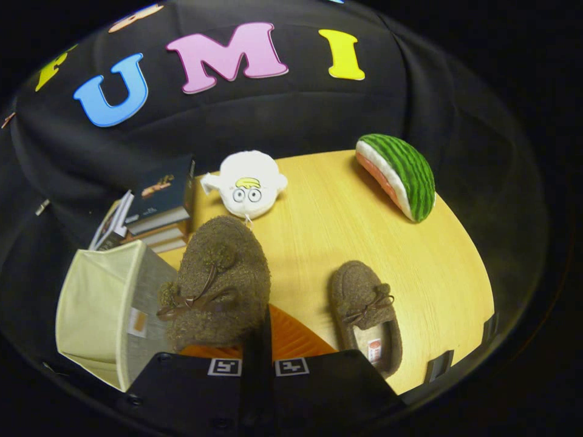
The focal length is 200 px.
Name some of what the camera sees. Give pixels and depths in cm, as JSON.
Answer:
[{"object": "watermelon-slice plush", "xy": [400, 176], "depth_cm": 37.7}, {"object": "wooden table", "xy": [351, 237], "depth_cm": 40.4}, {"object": "storage box", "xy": [99, 306], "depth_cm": 20.3}, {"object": "white plush toy", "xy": [248, 185], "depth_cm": 41.1}, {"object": "grey wall", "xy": [152, 286], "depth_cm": 20.2}, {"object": "brown fuzzy slipper", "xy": [221, 278], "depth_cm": 12.0}]

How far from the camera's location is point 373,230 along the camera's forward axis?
41.1cm

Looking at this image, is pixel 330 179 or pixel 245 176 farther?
pixel 330 179

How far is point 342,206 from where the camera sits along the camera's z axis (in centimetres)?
47.0

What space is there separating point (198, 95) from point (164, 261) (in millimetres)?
597

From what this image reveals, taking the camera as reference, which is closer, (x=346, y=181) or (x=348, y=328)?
(x=348, y=328)

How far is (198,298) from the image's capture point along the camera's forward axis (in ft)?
0.350

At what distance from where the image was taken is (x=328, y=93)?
0.590m

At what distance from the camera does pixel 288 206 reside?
0.484m

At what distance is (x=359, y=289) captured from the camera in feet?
0.836

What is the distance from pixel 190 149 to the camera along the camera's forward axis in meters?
0.626

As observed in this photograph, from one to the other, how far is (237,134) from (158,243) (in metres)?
0.501

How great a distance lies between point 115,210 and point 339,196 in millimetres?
625

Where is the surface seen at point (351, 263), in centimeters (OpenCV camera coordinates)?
(9.8, 8.0, 30.3)

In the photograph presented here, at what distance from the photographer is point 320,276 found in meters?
0.346

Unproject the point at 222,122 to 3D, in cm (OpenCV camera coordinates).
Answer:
(-22.3, -38.5, 58.6)

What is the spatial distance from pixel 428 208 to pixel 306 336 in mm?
427
